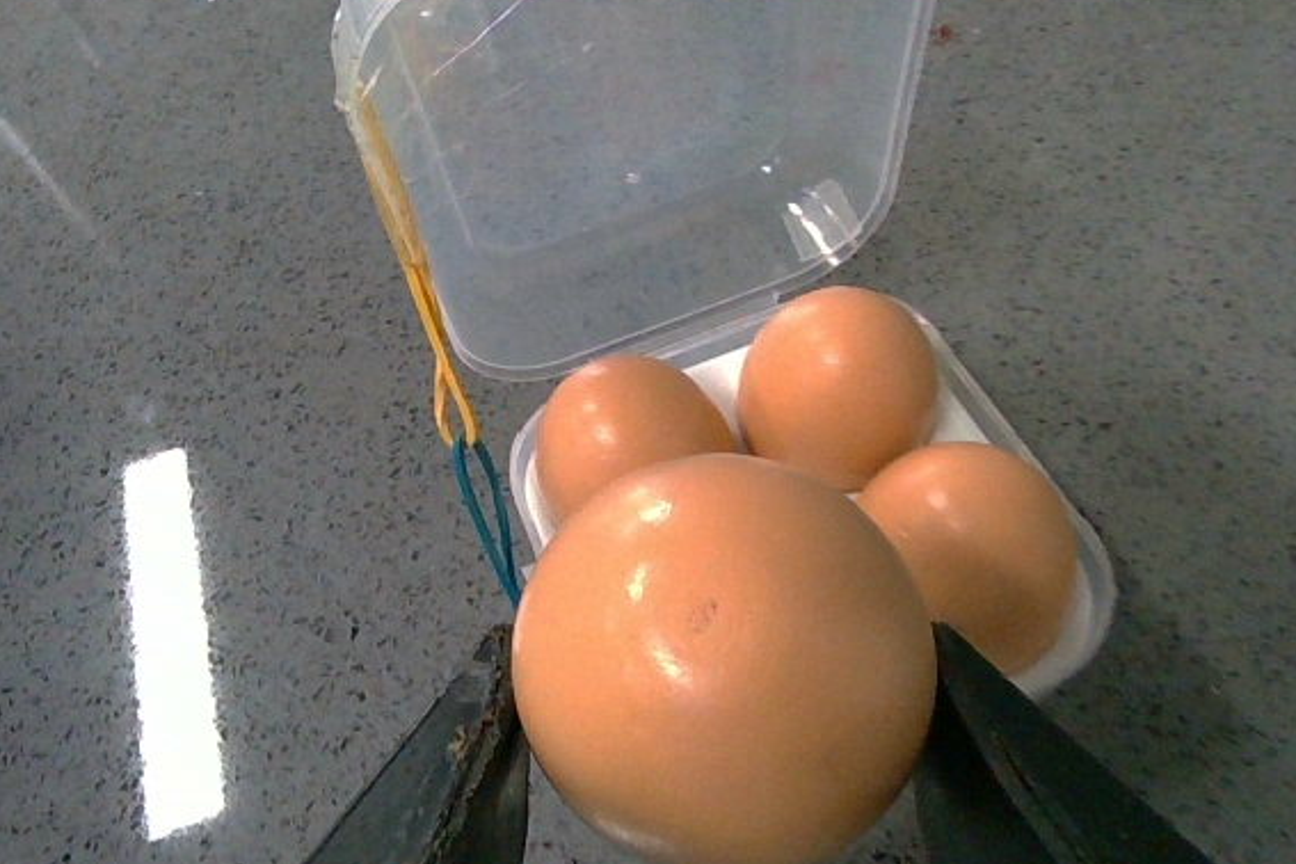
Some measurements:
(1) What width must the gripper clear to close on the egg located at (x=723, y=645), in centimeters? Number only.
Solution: 3.9
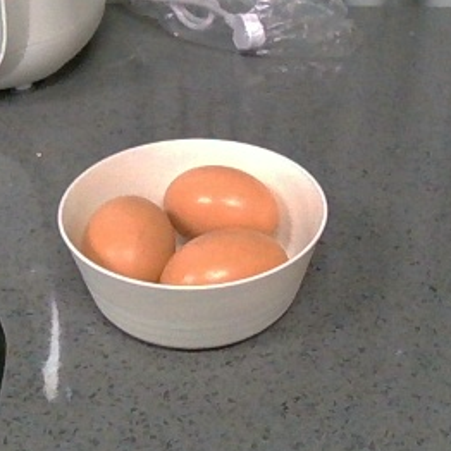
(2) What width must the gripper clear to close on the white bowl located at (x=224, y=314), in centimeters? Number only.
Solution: 10.8
